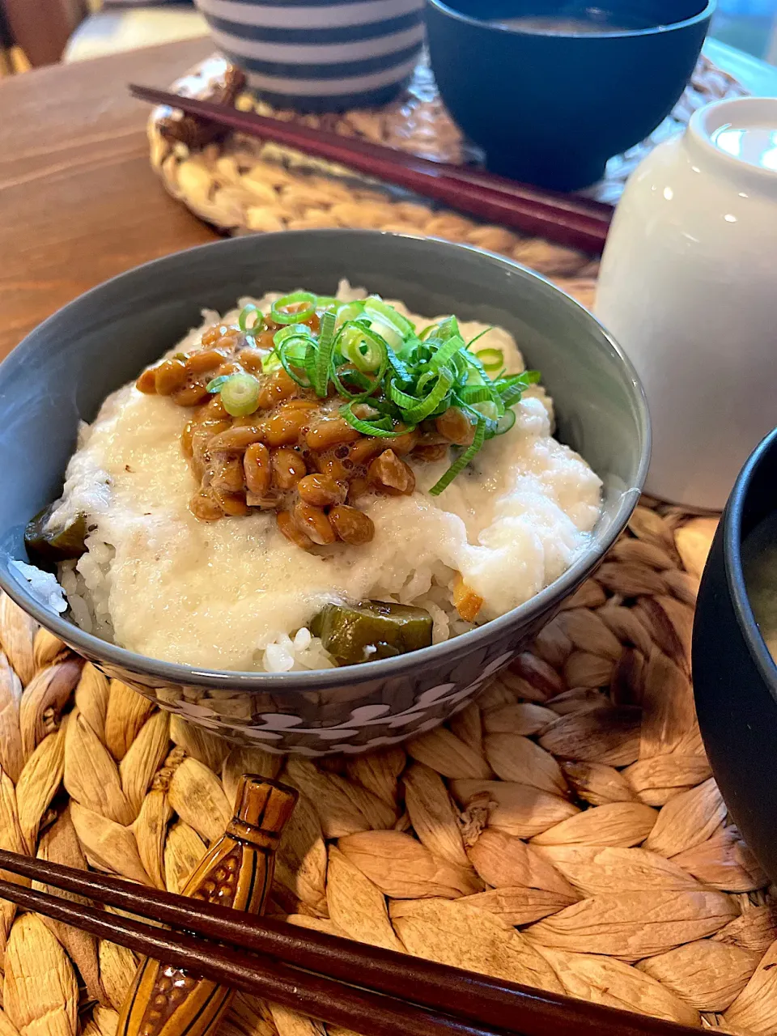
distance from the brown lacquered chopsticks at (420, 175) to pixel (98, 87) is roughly 21.1 cm
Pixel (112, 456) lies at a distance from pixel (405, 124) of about 25.8 cm.
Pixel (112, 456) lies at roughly 28.4 cm from the camera.
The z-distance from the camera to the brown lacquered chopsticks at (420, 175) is 40.2 cm.
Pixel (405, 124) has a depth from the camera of 47.6 cm.
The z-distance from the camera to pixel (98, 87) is 52.8 cm.
